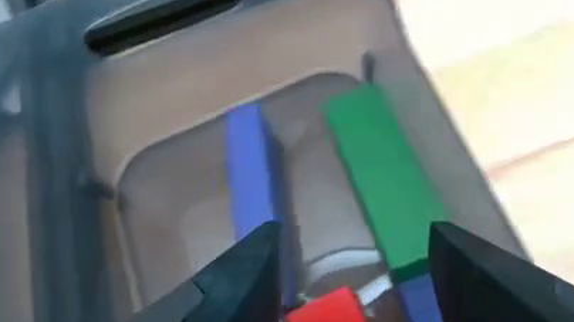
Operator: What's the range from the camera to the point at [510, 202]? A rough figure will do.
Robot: 17 centimeters or so.
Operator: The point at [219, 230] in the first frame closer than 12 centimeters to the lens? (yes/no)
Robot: No
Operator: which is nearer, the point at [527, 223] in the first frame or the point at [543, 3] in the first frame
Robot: It's the point at [527, 223] in the first frame.
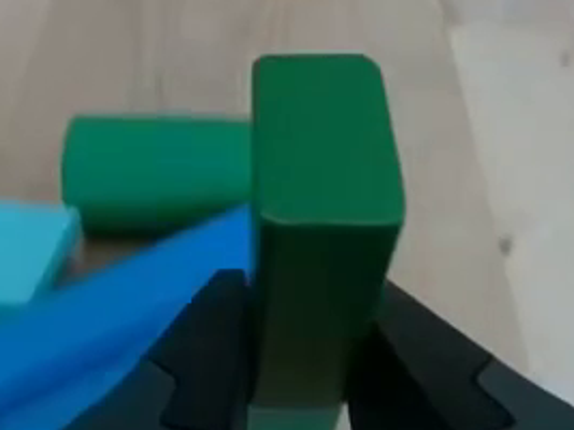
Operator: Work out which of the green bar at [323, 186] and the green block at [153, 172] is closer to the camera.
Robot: Going with the green bar.
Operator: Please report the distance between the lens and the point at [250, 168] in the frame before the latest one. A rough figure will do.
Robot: 17 centimeters or so.
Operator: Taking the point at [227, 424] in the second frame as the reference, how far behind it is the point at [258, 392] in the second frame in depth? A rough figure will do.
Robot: About 3 centimeters.
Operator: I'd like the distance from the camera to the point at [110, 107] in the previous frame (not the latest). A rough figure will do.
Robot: I'd estimate 22 centimeters.
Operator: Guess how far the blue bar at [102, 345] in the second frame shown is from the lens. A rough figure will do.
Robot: About 14 centimeters from the camera.
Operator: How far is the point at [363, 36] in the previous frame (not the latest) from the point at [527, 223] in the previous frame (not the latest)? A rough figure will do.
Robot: Somewhere around 11 centimeters.
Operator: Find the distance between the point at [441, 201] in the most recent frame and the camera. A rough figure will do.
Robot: Looks like 20 centimeters.
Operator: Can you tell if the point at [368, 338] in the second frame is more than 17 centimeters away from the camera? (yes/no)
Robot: No
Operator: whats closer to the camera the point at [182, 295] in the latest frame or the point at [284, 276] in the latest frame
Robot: The point at [284, 276] in the latest frame is closer.
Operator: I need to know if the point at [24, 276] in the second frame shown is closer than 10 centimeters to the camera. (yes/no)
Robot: No
